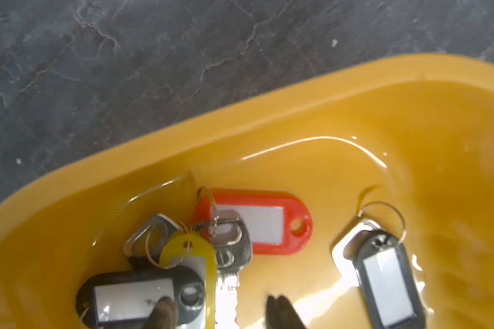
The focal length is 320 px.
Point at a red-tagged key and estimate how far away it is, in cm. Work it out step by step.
Location: (276, 217)
Edge pixels: (259, 253), (263, 192)
Size in pixels = sqrt((263 - 259)**2 + (253 - 192)**2) = 61 px
Actual size ~ 2.3 cm
Depth = focal length * actual size / size in pixels = 320 * 2.3 / 61 = 12.1 cm
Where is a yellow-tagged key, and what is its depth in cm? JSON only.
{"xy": [186, 247], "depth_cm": 12.1}
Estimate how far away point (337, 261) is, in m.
0.13
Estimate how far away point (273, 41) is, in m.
0.13
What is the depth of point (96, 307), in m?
0.12
